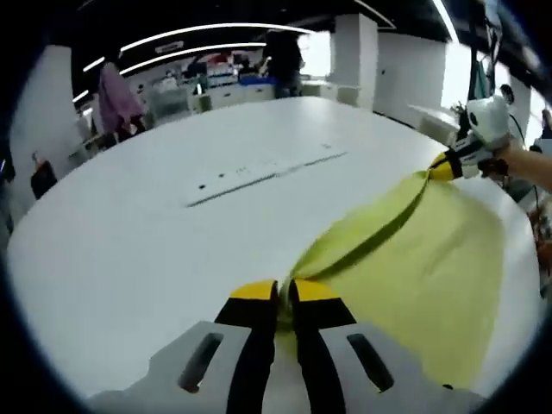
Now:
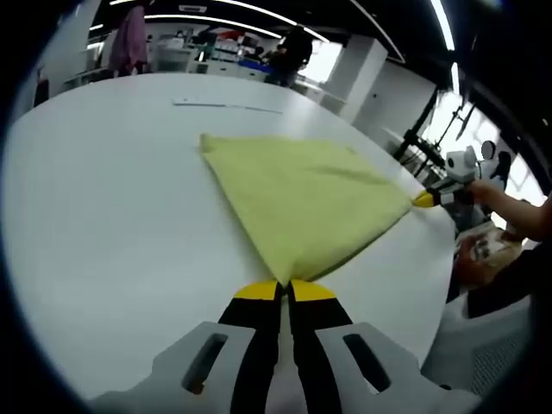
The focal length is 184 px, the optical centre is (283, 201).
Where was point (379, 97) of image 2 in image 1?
[388, 72]
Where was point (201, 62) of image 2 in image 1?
[201, 95]
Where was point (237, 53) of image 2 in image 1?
[233, 73]
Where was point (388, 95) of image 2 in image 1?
[395, 67]
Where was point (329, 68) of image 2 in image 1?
[327, 59]
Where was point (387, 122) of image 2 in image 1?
[408, 97]
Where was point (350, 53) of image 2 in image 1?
[343, 35]
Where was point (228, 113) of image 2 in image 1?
[289, 199]
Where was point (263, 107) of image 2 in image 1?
[322, 151]
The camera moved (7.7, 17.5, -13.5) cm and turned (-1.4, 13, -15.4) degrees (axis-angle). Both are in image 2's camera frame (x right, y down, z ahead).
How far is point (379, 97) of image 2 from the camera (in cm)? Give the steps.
Same point in image 1: (388, 72)
Lens distortion: too large to triangulate
Depth ≈ 399.6 cm
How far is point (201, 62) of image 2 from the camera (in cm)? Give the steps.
Same point in image 1: (201, 95)
Lens distortion: too large to triangulate
Depth ≈ 152.3 cm
